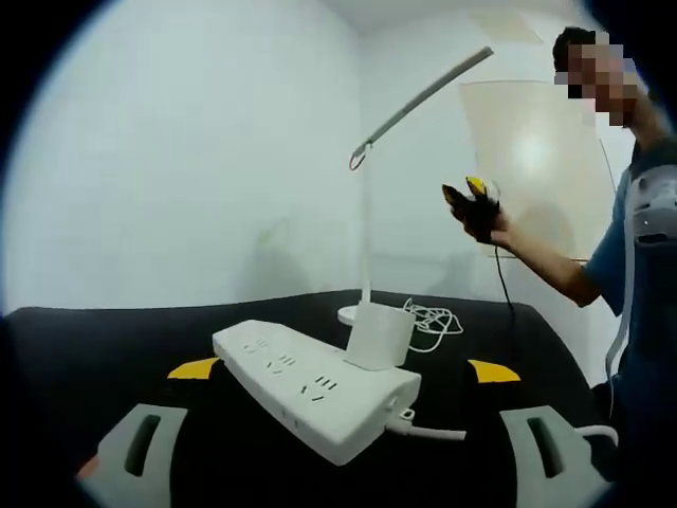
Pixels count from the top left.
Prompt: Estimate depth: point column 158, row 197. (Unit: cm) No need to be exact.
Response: It's 35 cm away.

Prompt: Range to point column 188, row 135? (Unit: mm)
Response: About 384 mm from the camera.

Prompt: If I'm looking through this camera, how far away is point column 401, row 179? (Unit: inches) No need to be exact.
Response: Maybe 33 in.

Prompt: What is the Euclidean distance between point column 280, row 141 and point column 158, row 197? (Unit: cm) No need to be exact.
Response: Roughly 41 cm in a straight line.

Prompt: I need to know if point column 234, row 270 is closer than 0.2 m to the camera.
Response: no

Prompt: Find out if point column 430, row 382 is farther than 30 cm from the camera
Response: no

